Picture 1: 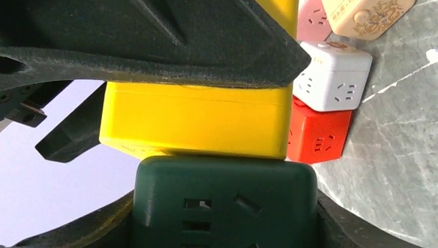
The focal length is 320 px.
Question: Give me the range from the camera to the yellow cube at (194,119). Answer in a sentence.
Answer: Measured from the camera, the yellow cube at (194,119) is 9.9cm away.

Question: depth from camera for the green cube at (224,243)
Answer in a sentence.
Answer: The green cube at (224,243) has a depth from the camera of 9.0cm.

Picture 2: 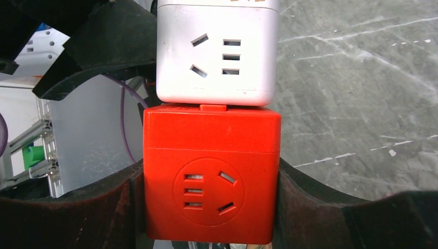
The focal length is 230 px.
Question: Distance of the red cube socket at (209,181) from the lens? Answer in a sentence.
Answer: The red cube socket at (209,181) lies at roughly 9.7cm from the camera.

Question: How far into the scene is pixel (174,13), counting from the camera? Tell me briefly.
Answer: The camera sees pixel (174,13) at a depth of 9.9cm.

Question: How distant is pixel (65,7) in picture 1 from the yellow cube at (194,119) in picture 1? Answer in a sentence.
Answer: The actual distance between the yellow cube at (194,119) in picture 1 and pixel (65,7) in picture 1 is close to 4.8cm.

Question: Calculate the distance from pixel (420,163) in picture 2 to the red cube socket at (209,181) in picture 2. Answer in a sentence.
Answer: distance from pixel (420,163) in picture 2 to the red cube socket at (209,181) in picture 2 is roughly 27.3cm

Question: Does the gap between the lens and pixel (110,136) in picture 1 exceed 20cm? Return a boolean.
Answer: False

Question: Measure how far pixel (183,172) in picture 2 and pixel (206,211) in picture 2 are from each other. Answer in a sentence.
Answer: A straight line from pixel (183,172) in picture 2 to pixel (206,211) in picture 2 would be 2.0cm long.

